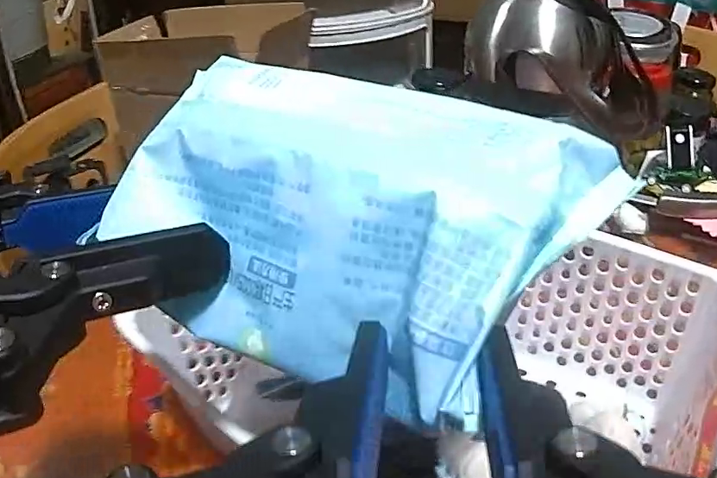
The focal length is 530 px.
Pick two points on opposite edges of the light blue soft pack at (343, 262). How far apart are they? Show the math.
Physical size ≈ 8.3 cm
Edges: (297, 375), (414, 92)
Size in pixels = sqrt((414 - 297)^2 + (375 - 92)^2) = 306 px
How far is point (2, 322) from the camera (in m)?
0.08
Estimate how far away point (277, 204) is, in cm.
13.1
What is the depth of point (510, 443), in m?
0.08
